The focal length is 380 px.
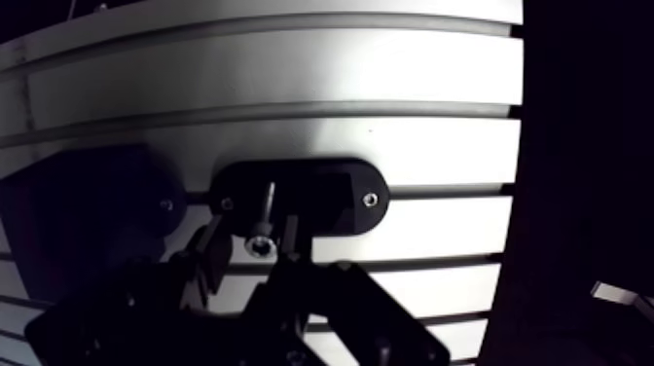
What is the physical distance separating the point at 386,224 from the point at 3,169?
0.293 meters

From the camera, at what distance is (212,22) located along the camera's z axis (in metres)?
0.190

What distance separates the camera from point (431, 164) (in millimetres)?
214

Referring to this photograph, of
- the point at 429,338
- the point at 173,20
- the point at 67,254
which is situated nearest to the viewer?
the point at 429,338

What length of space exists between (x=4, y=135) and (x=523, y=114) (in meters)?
0.368

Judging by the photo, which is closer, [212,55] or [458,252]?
[212,55]

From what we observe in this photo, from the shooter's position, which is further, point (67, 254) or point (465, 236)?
point (465, 236)

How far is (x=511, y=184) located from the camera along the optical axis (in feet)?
0.733

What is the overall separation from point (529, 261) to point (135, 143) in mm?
309

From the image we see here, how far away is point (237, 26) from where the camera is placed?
19.3cm

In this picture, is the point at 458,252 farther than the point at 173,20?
Yes

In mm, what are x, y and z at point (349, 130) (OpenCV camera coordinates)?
(15, -35, 207)

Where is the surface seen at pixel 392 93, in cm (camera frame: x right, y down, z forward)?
(3.9, -5.5, 20.0)

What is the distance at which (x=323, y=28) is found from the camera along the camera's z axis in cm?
18.9

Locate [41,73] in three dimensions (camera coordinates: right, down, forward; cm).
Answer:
(-19.1, -8.1, 19.0)

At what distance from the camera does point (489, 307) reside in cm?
24.9

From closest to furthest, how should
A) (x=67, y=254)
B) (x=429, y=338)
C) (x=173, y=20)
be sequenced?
(x=429, y=338) < (x=67, y=254) < (x=173, y=20)

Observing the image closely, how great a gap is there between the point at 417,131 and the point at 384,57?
4.6 cm

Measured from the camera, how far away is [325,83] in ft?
0.650

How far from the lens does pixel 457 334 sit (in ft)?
0.846

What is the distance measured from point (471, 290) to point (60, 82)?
0.316 metres

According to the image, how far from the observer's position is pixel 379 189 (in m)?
0.207

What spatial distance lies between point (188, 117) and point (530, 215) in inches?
9.64
